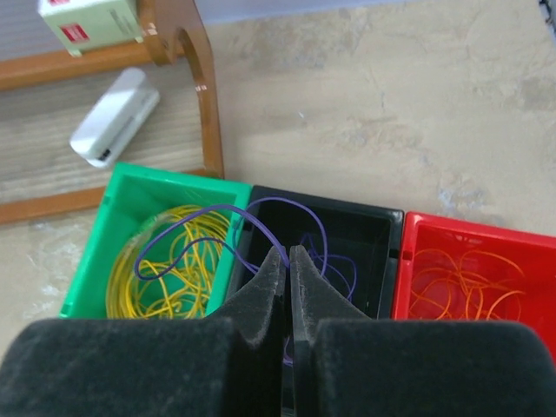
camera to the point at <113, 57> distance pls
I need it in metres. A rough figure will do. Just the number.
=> 0.26
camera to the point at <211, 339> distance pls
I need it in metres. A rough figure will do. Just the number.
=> 0.03
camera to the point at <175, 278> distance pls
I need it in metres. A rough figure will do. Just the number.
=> 0.35
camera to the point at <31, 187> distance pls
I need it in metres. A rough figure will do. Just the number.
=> 0.42
